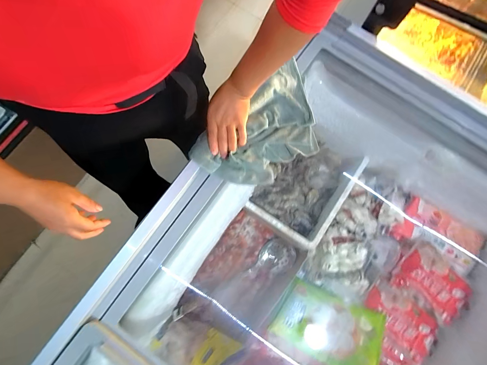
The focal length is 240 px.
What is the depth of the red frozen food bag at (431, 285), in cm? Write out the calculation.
Endpoints: (406, 255), (462, 308)
Physical size ≈ 24.4 cm
Size in the image = sqrt((462 - 406)^2 + (308 - 255)^2) = 77 px
Depth = focal length * physical size / size in the image = 240 * 24.4 / 77 = 76.1 cm
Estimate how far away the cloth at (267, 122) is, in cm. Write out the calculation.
Endpoints: (189, 158), (297, 66)
Physical size ≈ 30.6 cm
Size in the image = sqrt((297 - 189)^2 + (158 - 66)^2) = 142 px
Depth = focal length * physical size / size in the image = 240 * 30.6 / 142 = 51.7 cm
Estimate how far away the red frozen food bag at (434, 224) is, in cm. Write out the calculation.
Endpoints: (388, 205), (476, 255)
Physical size ≈ 34.8 cm
Size in the image = sqrt((476 - 388)^2 + (255 - 205)^2) = 101 px
Depth = focal length * physical size / size in the image = 240 * 34.8 / 101 = 82.7 cm
